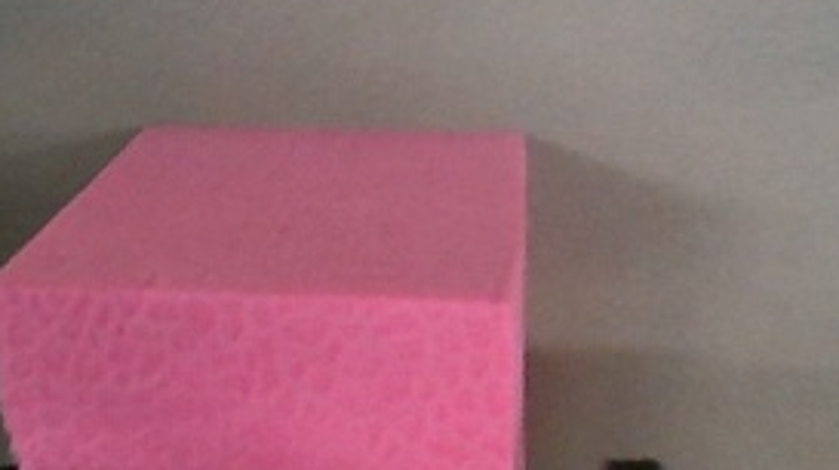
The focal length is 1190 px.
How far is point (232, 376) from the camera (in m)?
0.12
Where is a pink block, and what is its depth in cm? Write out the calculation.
Position in the image: (256, 342)
Edge pixels: (12, 443), (522, 448)
Size in the image = √((522 − 12)² + (448 − 443)²) = 510 px
Real size ≈ 5.6 cm
Distance = focal length × real size ÷ size in the image = 1190 × 5.6 ÷ 510 = 13.1 cm
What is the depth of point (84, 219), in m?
0.15
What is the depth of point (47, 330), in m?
0.13
